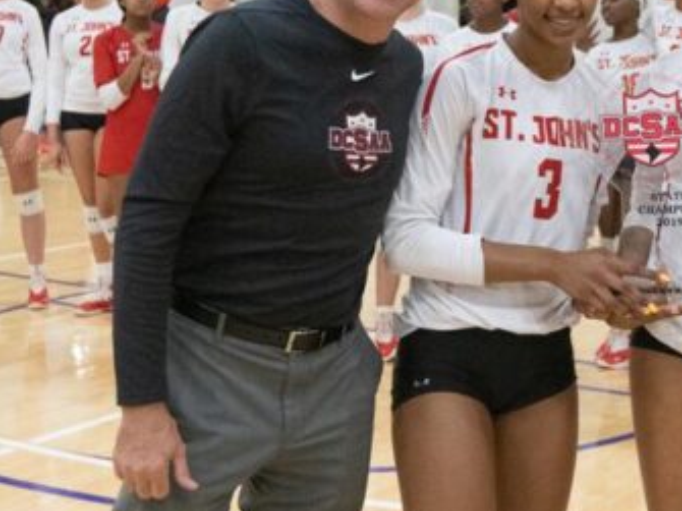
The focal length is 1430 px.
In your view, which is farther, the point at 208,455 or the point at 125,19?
the point at 125,19

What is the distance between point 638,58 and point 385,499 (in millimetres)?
2197

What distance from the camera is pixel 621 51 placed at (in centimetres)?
669

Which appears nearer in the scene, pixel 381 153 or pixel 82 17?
pixel 381 153

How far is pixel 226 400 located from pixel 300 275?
266mm

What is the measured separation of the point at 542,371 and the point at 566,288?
218 millimetres

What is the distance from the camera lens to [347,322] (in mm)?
2861

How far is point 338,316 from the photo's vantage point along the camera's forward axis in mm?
2810

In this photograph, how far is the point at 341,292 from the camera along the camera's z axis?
2795 millimetres

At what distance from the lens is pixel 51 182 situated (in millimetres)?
14857

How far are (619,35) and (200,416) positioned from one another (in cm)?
488

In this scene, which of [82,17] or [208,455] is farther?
[82,17]

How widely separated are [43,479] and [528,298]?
3192 mm

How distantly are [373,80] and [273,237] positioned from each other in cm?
36

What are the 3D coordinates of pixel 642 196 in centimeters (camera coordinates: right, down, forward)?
(63, -12, 294)

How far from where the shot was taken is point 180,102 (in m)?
2.58

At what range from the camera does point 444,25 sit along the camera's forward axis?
7.94 metres

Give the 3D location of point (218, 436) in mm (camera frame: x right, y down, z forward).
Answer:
(-222, 333, 2694)

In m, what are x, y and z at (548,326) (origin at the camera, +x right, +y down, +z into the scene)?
(0.42, 0.15, 2.91)

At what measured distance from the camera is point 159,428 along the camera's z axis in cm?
261

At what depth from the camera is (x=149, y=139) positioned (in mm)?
2628
